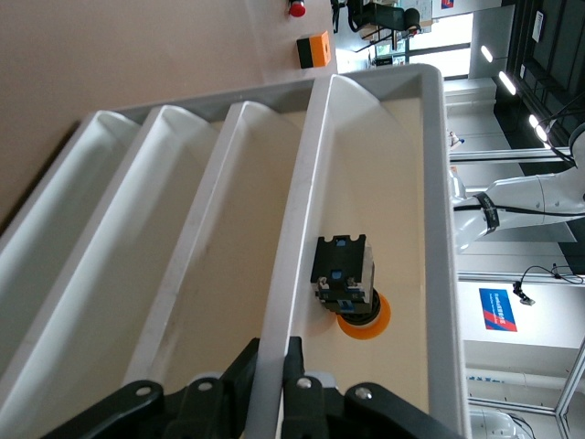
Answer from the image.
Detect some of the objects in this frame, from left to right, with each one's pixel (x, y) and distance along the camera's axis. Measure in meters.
1. gray divided plastic bin: [200, 244], 0.198 m
2. orange black block: [314, 50], 0.861 m
3. black electrical contactor block: [342, 277], 0.189 m

